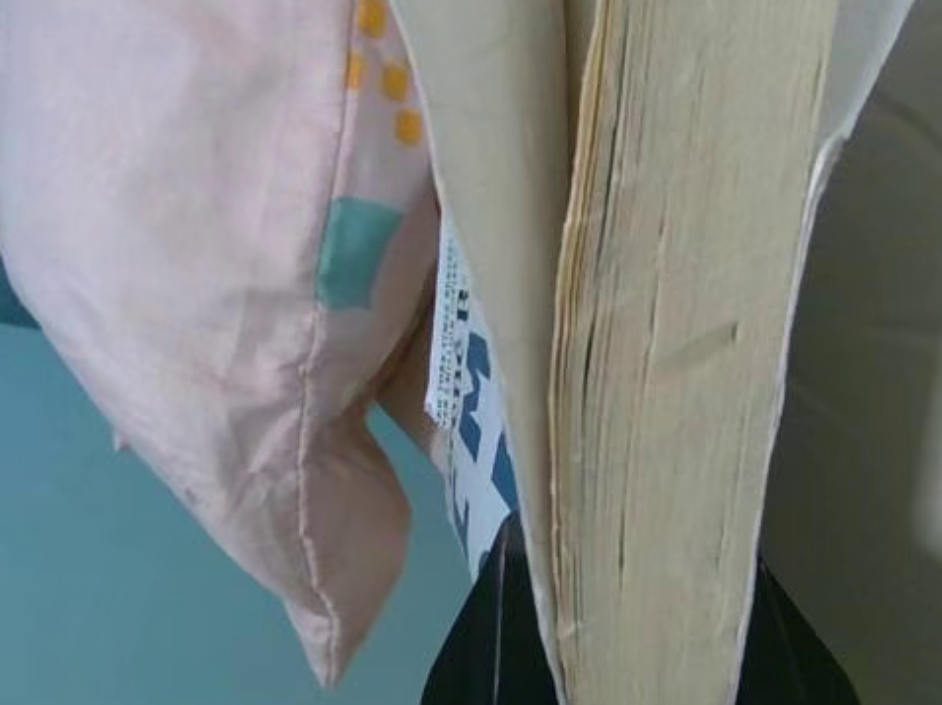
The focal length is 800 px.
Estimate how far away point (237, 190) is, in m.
0.254
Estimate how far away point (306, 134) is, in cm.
25.2
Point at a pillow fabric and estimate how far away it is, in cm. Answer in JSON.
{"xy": [203, 193], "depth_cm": 25.4}
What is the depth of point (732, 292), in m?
0.063
